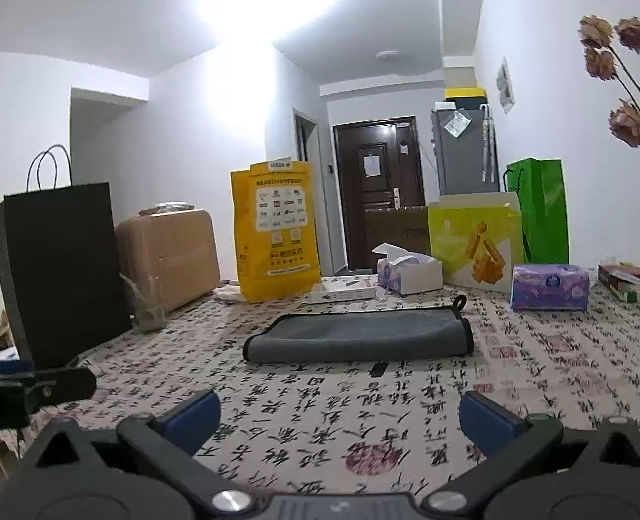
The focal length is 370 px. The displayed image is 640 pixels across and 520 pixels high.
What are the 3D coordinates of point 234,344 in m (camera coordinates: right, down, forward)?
(-0.132, 0.127, 0.542)

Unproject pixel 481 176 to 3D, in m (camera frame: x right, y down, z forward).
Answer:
(1.417, -0.779, 3.005)

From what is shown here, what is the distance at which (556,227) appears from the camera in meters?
0.629

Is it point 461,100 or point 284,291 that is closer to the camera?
point 284,291

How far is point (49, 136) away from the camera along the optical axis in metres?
2.236

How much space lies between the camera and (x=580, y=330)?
404 mm

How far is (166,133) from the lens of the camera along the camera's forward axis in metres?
3.307

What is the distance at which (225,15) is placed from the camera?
253.1 cm

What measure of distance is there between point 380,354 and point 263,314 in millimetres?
330

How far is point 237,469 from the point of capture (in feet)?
0.805

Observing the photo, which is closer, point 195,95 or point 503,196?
point 503,196

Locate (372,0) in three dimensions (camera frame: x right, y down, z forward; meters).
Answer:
(0.390, -2.221, 2.521)

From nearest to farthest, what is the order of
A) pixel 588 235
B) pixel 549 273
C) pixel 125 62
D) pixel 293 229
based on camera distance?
pixel 549 273 < pixel 293 229 < pixel 588 235 < pixel 125 62

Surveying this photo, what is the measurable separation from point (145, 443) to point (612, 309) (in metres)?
0.646

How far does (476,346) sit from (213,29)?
3.387 metres

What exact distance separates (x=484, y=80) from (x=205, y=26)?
2.516 metres

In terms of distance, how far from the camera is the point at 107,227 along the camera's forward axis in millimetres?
658

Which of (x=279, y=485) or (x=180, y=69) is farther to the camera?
(x=180, y=69)

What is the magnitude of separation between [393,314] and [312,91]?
452.9cm

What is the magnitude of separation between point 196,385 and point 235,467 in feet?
0.589

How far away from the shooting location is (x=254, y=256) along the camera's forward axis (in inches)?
30.86

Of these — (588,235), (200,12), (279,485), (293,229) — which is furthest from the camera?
(200,12)

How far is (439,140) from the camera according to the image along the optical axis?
308.8 cm
